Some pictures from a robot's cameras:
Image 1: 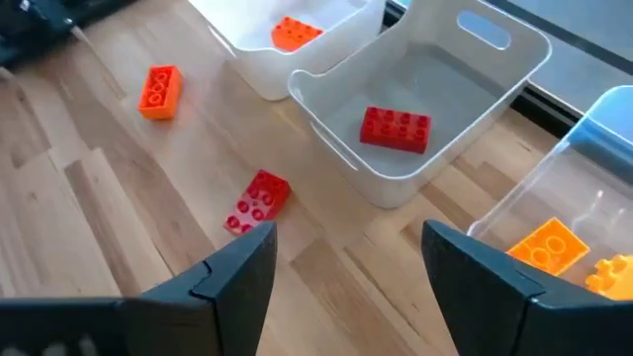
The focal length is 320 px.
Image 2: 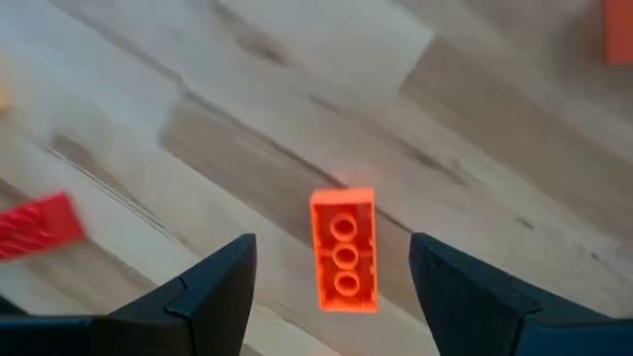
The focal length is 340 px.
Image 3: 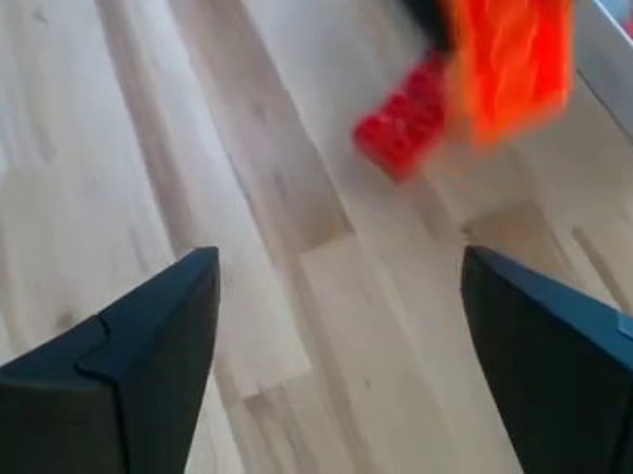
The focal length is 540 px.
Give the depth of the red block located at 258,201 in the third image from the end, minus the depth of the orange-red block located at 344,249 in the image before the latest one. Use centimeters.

13.2 cm

